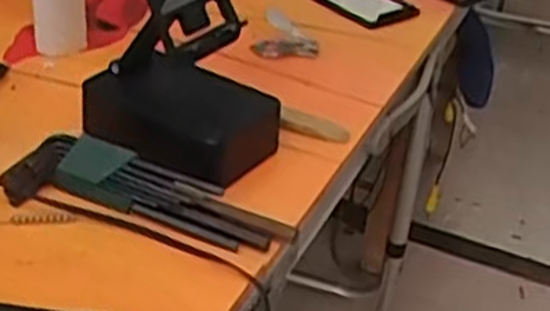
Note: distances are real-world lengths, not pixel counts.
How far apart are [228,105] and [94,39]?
0.734 feet

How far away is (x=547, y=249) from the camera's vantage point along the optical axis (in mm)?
1468

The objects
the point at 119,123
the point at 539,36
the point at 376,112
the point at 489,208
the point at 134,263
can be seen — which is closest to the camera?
the point at 134,263

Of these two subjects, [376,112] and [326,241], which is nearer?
[376,112]

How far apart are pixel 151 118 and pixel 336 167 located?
0.415ft

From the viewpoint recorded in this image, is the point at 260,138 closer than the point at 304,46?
Yes

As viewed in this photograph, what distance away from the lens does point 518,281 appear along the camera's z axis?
4.463 feet

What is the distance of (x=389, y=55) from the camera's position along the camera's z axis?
761mm

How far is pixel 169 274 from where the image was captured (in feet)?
1.621

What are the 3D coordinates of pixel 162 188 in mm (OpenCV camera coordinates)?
(-68, 20, 533)

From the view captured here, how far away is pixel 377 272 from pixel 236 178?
852 mm

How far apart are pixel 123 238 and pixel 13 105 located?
0.178 metres

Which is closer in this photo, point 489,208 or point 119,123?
point 119,123

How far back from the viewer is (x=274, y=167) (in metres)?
0.577

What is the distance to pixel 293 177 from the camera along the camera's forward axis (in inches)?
22.77

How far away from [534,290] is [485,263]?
0.093m

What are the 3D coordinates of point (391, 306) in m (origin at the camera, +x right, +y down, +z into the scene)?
(0.163, 0.211, 1.262)

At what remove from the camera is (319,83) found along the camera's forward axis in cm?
69.4

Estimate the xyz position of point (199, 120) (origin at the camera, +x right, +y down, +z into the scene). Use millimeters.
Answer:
(-47, -21, 551)

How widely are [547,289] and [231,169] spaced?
2.978 ft

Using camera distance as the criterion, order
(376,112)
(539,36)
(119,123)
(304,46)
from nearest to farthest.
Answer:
(119,123)
(376,112)
(304,46)
(539,36)

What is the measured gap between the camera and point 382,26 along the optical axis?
780 mm

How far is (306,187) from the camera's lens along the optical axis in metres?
0.575
